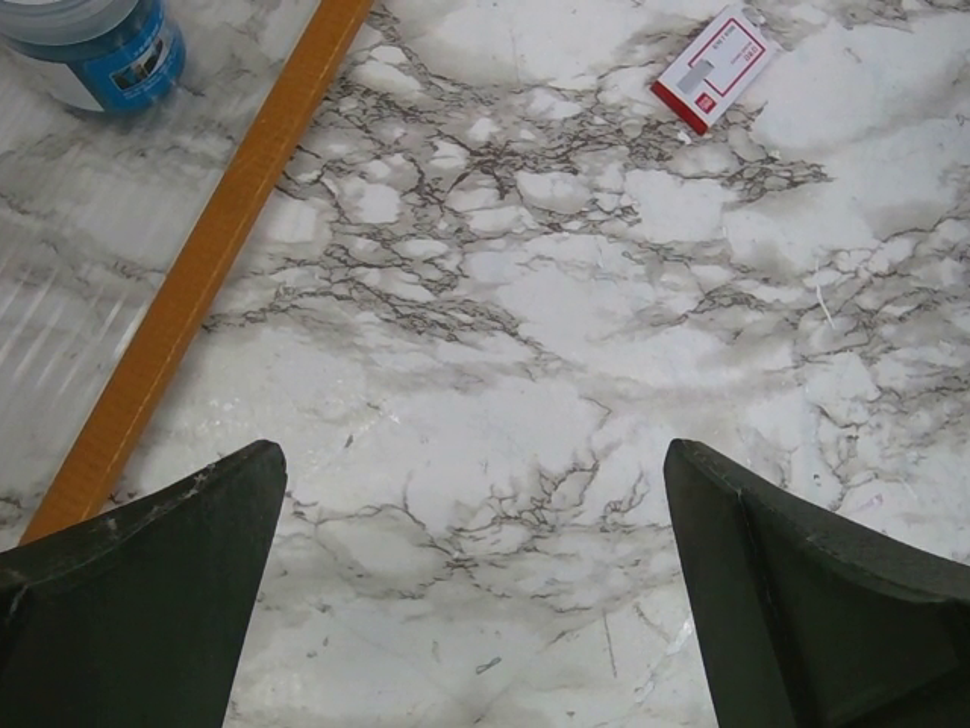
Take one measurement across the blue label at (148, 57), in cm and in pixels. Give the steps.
Real span ≈ 4.5 cm
Edges: (94, 96), (179, 35)
Span in the image = sqrt((179 - 94)^2 + (96 - 35)^2) = 105 px
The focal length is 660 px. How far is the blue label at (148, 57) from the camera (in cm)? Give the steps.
Depth = focal length * real span / span in the image = 660 * 4.5 / 105 = 28.3 cm
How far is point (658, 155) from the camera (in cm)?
35.7
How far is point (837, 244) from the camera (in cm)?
36.9
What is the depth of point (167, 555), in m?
0.096
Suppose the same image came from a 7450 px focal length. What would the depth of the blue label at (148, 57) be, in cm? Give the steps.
Depth = focal length * real span / span in the image = 7450 * 4.5 / 105 = 319.3 cm
